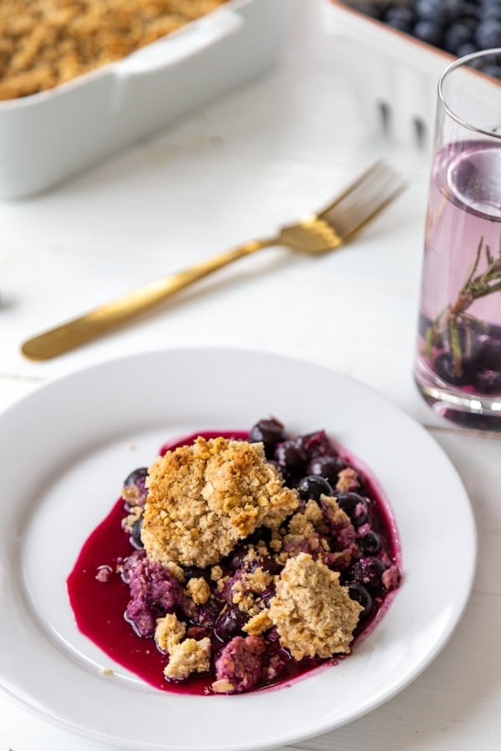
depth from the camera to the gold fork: approx. 71.0 cm
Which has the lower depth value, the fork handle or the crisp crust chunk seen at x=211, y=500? the crisp crust chunk
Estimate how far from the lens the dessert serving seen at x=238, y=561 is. approx. 53.9 cm
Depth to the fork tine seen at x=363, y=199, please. approx. 73.1 cm
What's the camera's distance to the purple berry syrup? approx. 54.6 cm
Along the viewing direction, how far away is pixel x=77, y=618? approx. 53.8 cm
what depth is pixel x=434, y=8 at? approx. 71.9 cm
